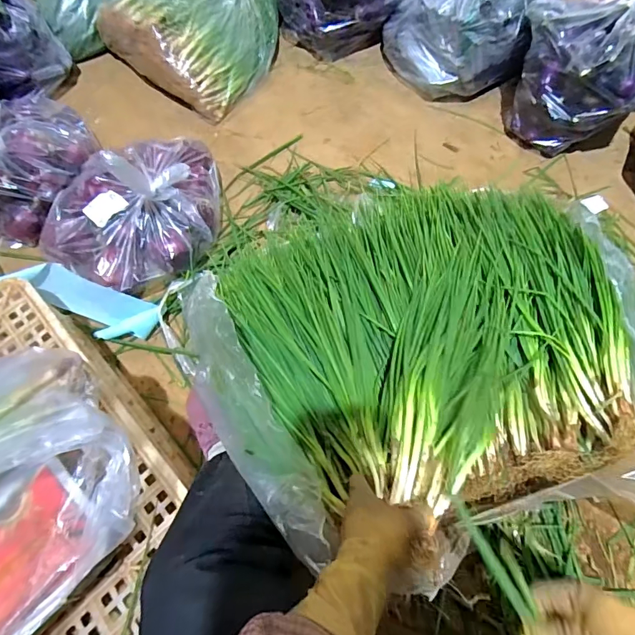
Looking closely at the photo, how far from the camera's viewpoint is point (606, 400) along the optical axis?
0.575m

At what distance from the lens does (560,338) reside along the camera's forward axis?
0.621 meters

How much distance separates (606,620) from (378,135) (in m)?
1.030

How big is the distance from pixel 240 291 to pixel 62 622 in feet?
1.505

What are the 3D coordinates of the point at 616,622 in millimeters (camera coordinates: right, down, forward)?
(237, 240, 349)

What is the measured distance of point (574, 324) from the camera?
0.628m

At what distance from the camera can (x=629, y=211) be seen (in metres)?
1.011

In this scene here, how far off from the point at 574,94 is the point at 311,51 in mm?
716

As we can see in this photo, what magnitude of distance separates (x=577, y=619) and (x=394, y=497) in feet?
0.562

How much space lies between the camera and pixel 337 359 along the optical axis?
61.4 centimetres

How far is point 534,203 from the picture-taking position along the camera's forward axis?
744mm

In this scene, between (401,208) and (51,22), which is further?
(51,22)

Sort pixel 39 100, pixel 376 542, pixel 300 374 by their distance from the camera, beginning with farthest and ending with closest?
pixel 39 100 > pixel 300 374 > pixel 376 542

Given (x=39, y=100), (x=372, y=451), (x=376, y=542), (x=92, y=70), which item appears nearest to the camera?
(x=376, y=542)

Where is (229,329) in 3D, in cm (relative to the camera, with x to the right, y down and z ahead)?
(-10.6, 1.3, 52.1)

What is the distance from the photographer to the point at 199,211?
864mm

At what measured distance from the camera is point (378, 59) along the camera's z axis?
127.3 centimetres

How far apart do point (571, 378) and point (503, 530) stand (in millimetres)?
278

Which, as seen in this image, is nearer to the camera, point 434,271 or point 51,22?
point 434,271

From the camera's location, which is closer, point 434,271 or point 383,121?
point 434,271

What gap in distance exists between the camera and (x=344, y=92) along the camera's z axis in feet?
3.776

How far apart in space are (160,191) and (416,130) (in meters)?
0.669

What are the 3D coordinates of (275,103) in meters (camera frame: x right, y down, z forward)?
(-0.111, -0.567, 1.107)
